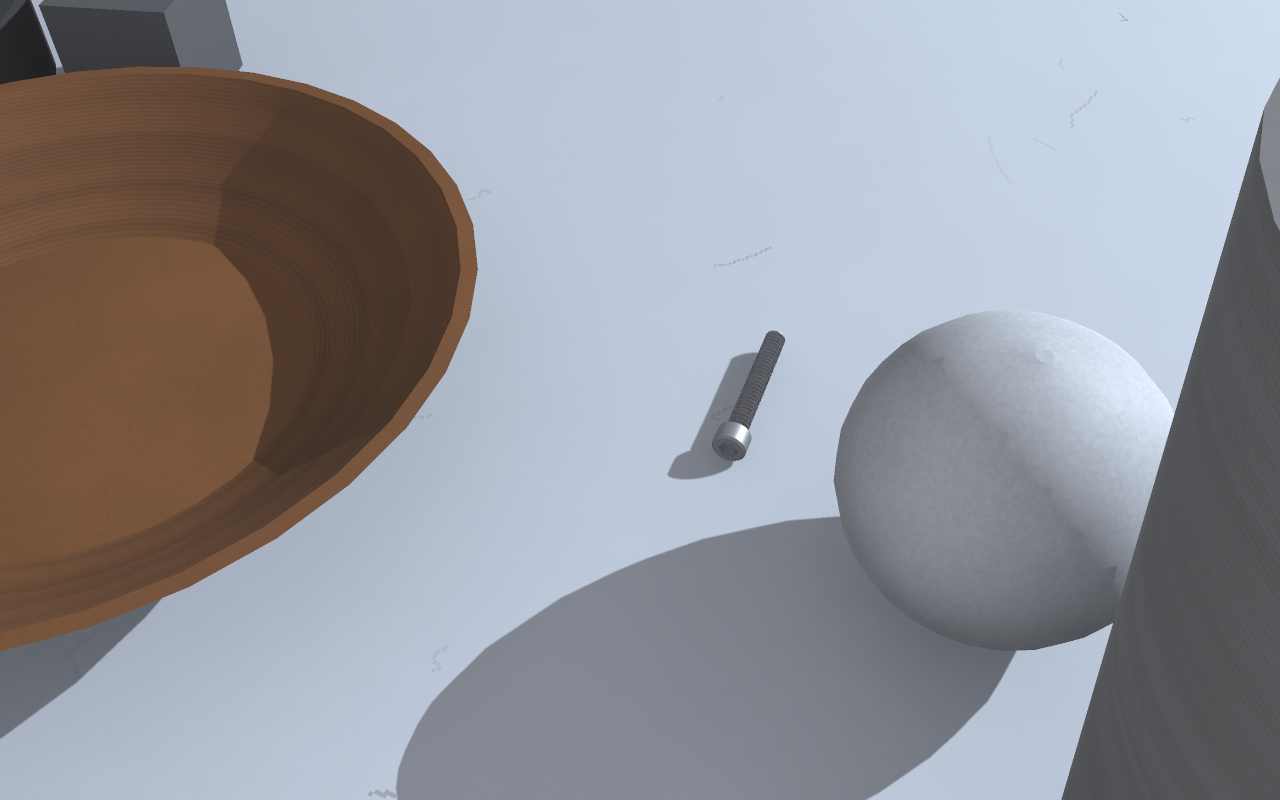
<question>Distance of the spot at (141, 670) from the lens?</question>
<answer>0.178 meters</answer>
<question>Distance of the bolt near (748, 401) from the lens?</question>
<answer>0.211 meters</answer>
<question>Distance of the ball near (1002, 477) from the lens?</question>
<answer>0.149 meters</answer>
